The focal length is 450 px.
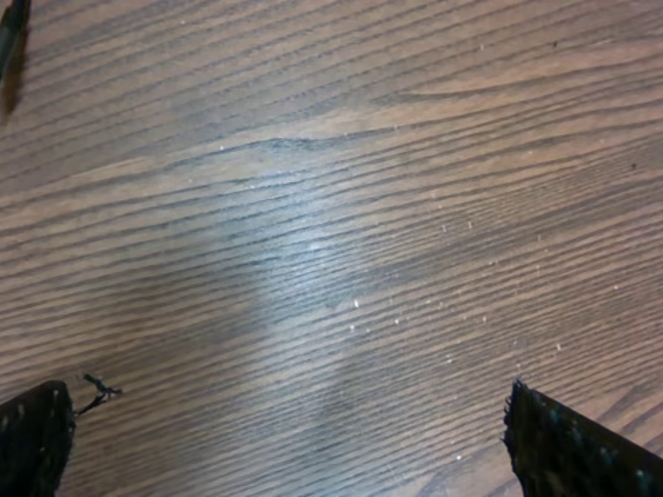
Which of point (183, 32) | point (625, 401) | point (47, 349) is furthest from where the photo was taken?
point (625, 401)

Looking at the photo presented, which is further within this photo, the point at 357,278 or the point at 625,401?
the point at 625,401

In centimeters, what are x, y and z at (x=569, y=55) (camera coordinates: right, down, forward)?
(11.8, -9.6, 23.3)

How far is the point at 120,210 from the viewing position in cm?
17.6

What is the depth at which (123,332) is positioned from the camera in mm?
172

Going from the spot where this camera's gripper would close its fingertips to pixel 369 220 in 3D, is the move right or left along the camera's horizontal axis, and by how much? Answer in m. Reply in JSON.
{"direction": "right", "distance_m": 0.025}

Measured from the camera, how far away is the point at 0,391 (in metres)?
0.159

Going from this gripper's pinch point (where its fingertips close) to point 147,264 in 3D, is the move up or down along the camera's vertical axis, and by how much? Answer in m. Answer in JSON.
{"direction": "up", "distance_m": 0.027}

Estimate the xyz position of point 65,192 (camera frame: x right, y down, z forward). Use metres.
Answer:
(-0.107, -0.023, 0.172)

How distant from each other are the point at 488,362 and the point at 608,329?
0.064 meters

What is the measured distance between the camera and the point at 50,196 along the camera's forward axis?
0.170 m

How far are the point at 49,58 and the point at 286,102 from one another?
100 millimetres

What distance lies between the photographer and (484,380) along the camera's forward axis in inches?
8.05

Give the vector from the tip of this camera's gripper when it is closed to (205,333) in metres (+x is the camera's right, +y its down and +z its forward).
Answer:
(-0.043, 0.001, 0.084)

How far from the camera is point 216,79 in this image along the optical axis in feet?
0.626

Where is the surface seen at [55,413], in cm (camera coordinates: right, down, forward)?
(-5.5, 3.3, 8.5)

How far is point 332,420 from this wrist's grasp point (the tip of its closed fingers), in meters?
0.100

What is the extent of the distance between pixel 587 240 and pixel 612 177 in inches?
1.41

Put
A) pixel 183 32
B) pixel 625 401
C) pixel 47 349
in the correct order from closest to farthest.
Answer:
pixel 47 349
pixel 183 32
pixel 625 401

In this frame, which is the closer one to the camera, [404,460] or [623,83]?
[404,460]

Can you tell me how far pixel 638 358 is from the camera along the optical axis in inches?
8.81

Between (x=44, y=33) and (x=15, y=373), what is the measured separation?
13.8cm

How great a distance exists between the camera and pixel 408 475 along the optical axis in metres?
0.192

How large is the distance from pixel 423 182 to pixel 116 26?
149 millimetres

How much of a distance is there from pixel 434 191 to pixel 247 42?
107 millimetres

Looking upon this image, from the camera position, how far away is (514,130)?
0.221 meters

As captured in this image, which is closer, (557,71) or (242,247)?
(242,247)
